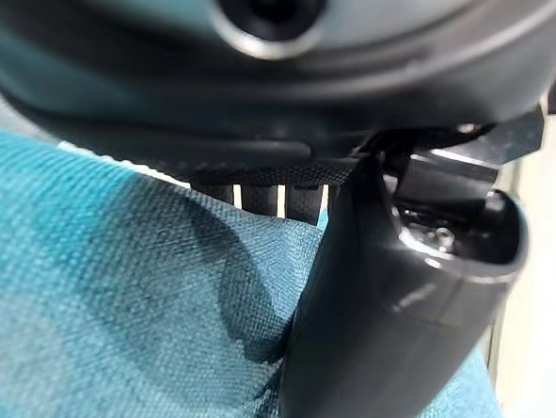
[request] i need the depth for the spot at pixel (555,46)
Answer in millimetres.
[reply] 49 millimetres
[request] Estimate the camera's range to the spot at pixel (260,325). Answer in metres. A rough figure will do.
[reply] 0.09 metres
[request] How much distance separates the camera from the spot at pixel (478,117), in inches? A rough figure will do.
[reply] 2 inches
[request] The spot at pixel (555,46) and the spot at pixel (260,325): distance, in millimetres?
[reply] 94 millimetres
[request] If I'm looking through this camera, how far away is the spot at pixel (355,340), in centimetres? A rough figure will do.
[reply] 7 centimetres
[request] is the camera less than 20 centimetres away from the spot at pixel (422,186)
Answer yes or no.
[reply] yes
